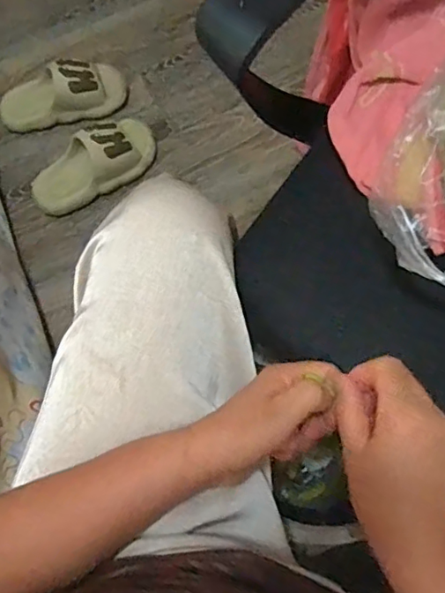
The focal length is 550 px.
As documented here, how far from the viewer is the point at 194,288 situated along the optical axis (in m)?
0.437

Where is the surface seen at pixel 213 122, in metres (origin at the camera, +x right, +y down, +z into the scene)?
(-0.017, -0.326, 1.025)

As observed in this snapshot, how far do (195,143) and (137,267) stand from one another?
62.4 cm

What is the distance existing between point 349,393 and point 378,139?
224 millimetres

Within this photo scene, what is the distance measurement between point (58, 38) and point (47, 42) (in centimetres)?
2.5

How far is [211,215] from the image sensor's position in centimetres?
45.9

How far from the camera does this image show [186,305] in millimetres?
435

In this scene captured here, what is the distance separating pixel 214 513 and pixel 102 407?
11.9 centimetres

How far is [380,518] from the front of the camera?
1.123 feet

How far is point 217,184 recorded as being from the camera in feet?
3.130

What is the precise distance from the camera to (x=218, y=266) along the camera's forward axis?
0.445 m

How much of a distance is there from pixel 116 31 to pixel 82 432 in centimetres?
93.8

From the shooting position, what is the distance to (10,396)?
2.243 ft

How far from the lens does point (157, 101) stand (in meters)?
1.041

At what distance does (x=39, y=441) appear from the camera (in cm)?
43.3

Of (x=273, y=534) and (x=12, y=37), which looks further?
(x=12, y=37)

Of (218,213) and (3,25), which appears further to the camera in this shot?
(3,25)

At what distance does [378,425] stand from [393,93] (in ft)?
0.985

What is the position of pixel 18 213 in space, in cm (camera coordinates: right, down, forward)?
(-37.4, -15.1, 100.5)

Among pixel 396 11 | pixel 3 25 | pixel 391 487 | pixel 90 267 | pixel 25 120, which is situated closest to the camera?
pixel 391 487

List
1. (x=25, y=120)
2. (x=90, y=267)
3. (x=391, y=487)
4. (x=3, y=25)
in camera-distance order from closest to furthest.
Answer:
(x=391, y=487), (x=90, y=267), (x=25, y=120), (x=3, y=25)

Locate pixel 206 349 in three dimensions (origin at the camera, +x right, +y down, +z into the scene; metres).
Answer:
(-0.013, 0.043, 0.453)

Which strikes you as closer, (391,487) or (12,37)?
(391,487)
